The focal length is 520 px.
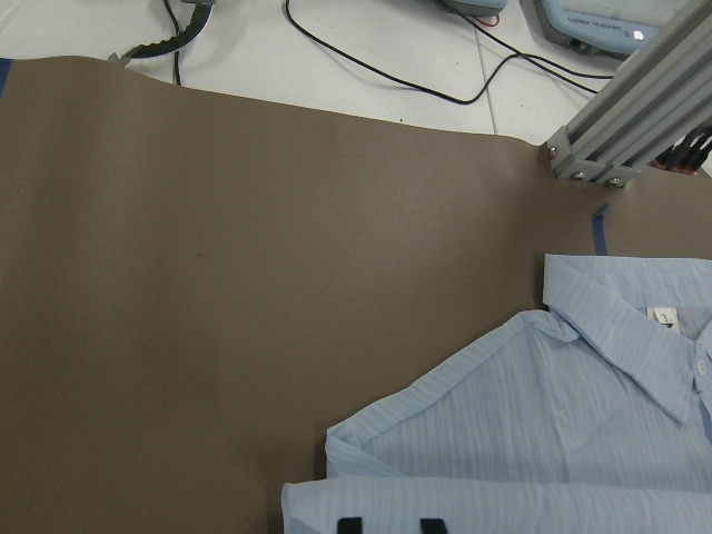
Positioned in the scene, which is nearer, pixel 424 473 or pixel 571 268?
pixel 424 473

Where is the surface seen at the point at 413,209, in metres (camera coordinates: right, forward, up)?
(0.037, 0.341, 0.040)

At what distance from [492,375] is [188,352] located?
0.173 metres

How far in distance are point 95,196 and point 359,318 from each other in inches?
6.31

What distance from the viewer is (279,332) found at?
0.281 meters

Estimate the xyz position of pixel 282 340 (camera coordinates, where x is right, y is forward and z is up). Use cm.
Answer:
(-4.0, 27.9, -3.8)

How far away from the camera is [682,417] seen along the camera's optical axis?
332mm

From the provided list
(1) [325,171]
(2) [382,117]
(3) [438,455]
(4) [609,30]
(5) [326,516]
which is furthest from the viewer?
(4) [609,30]

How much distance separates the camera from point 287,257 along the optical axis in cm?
30.1

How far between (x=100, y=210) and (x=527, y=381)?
26.3cm

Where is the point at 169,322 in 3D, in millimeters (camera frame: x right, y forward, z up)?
(-96, 266, -27)

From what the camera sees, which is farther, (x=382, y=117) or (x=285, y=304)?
(x=382, y=117)

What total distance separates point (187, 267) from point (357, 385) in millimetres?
112

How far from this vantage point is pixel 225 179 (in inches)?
12.20

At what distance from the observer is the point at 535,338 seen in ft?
1.068

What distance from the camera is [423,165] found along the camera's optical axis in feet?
1.180

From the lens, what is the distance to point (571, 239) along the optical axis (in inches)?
14.57

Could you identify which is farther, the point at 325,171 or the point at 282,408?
the point at 325,171

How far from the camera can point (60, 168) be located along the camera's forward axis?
282 millimetres

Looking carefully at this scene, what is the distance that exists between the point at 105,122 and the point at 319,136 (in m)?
0.129

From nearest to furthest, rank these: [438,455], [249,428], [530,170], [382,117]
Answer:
[249,428], [438,455], [530,170], [382,117]

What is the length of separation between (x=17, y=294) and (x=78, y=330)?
3.4cm

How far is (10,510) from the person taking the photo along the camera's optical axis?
21.5cm
